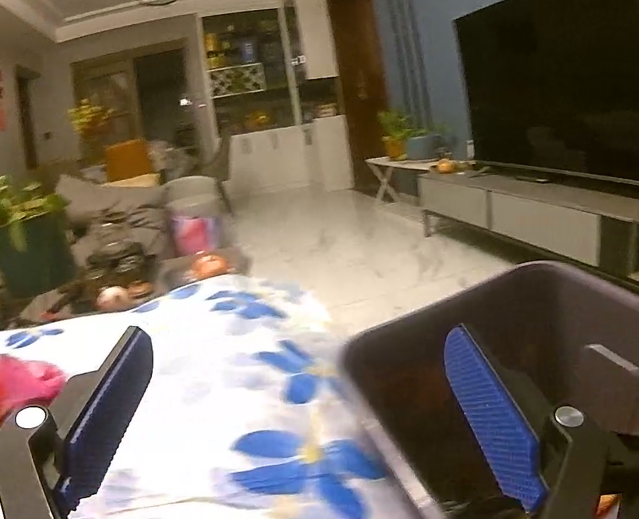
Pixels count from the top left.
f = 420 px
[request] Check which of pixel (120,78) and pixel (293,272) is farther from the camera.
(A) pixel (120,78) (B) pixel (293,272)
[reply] A
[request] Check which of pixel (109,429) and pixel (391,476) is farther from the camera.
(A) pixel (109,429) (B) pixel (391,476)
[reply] B
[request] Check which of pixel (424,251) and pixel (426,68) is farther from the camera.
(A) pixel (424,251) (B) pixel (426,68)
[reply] B
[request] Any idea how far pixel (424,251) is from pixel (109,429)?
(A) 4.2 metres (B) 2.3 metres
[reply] B
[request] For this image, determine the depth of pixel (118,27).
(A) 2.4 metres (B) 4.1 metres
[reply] B
